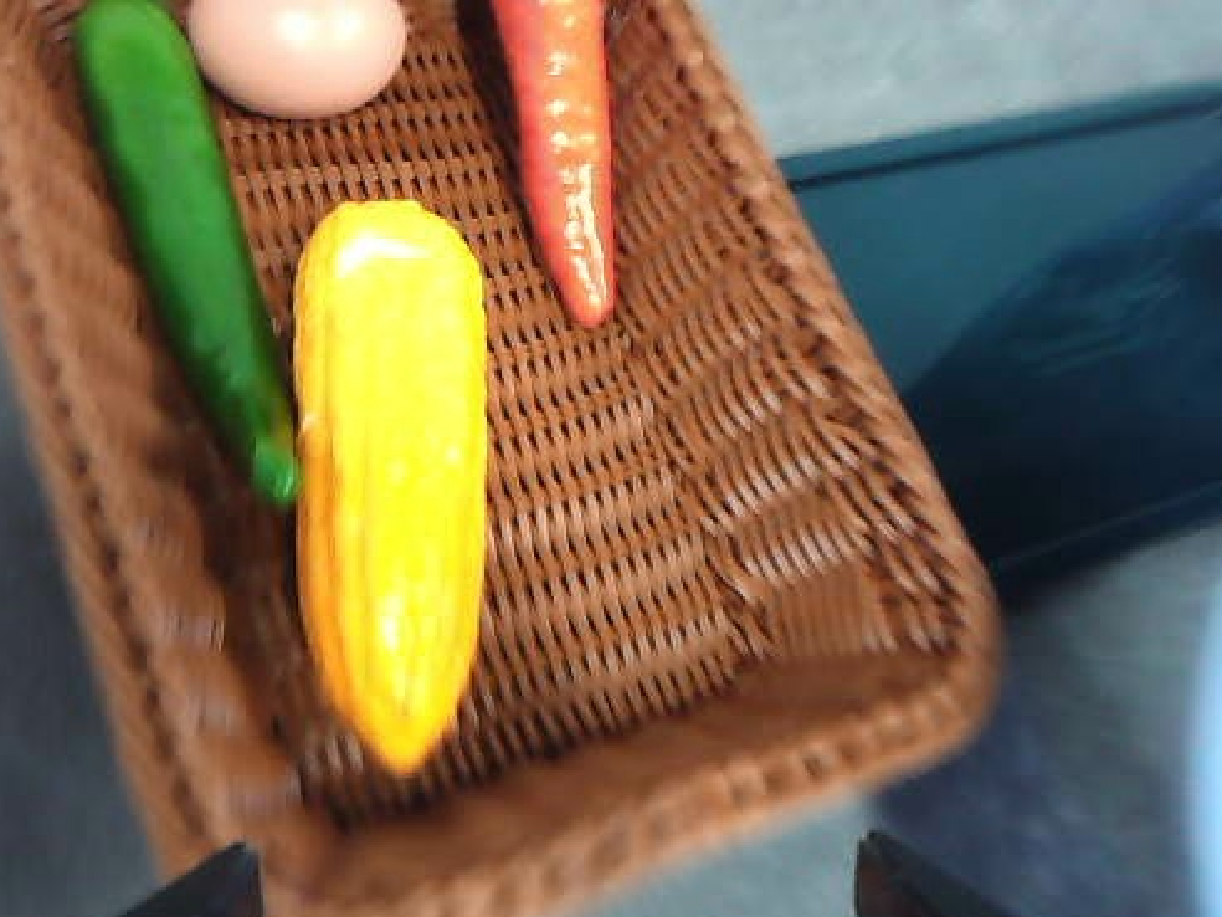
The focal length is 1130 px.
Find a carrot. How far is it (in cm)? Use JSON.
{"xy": [565, 150], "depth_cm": 31.8}
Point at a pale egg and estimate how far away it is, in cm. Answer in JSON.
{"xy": [299, 45], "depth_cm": 31.1}
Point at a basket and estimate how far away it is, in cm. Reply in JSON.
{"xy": [843, 538], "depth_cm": 29.3}
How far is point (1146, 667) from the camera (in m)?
0.35
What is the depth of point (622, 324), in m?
0.34
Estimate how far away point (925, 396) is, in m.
0.37
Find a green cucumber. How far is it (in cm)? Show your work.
Position in the image: (192, 237)
Edge pixels: (140, 269), (245, 238)
Apparent size = √((245 − 140)² + (269 − 238)²) = 109 px
True size ≈ 2.7 cm
Distance from the camera = focal length × true size ÷ apparent size = 1130 × 2.7 ÷ 109 = 28.0 cm
